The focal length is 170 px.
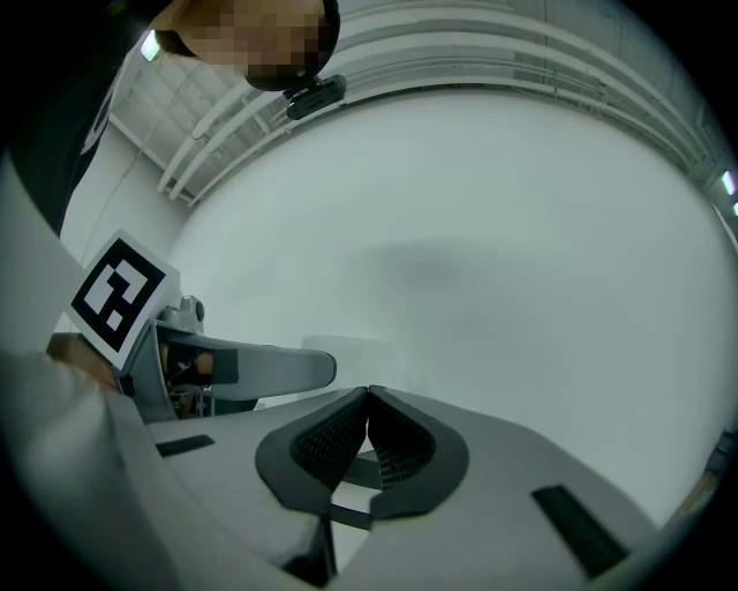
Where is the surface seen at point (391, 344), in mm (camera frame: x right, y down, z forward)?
(29, 67, 228)

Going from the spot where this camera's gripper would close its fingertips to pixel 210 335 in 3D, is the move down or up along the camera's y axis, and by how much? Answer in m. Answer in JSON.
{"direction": "down", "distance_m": 0.060}

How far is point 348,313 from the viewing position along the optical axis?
266 mm

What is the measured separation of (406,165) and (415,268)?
0.956ft

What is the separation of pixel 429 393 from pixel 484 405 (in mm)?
71

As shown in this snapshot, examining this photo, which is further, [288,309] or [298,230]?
[298,230]

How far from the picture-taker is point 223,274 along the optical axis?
45.3 cm

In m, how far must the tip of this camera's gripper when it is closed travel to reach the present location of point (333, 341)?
0.153

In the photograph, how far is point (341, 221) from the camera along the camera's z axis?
348 mm

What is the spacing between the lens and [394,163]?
37.8cm

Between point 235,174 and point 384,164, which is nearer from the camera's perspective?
point 384,164

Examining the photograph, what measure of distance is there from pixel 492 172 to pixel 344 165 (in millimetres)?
398

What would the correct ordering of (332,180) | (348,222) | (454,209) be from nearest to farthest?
1. (454,209)
2. (348,222)
3. (332,180)

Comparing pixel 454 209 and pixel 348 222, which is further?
pixel 348 222

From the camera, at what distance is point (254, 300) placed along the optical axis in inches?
13.84

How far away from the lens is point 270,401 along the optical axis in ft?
0.823

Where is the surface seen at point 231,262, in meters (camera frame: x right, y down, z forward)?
(-0.434, -0.100, 0.457)

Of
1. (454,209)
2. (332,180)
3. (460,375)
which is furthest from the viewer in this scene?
(332,180)

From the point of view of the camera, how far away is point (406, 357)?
21.7 centimetres

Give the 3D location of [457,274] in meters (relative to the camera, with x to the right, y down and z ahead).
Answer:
(0.126, -0.029, 0.235)

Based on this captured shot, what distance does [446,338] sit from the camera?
21.0 cm

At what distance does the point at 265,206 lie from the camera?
20.29 inches

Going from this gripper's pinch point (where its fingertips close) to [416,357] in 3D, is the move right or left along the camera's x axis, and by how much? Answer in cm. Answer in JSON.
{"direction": "right", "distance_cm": 6.7}

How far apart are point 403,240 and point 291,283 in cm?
22.8

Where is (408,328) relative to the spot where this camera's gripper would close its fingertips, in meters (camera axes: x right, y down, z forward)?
(0.060, -0.007, 0.124)

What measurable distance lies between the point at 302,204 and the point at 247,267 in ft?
0.740
